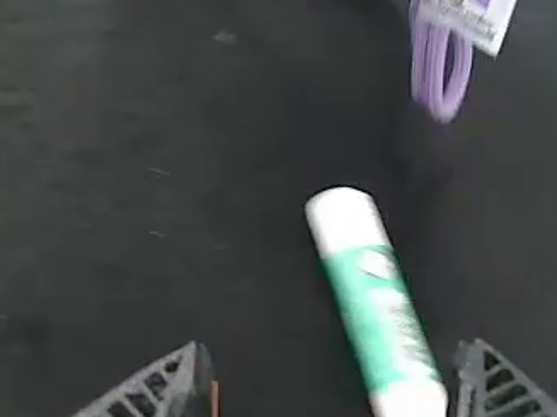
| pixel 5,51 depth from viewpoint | 11.2 inches |
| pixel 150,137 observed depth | 10.9 inches |
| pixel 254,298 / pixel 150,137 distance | 2.8 inches |
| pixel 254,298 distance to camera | 10.0 inches |
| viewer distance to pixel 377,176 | 11.2 inches |
